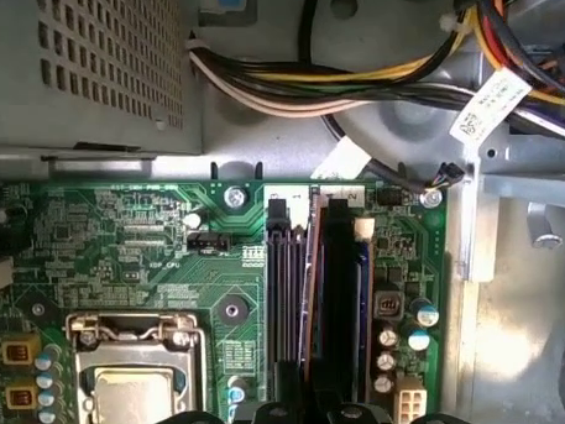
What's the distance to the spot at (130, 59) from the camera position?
0.093 metres
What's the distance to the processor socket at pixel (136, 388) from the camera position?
0.184 metres
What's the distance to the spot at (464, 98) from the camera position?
0.173 metres
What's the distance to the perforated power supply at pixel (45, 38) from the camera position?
0.056 metres
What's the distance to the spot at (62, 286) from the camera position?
0.183 metres
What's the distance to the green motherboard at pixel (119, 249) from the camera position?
0.182 metres
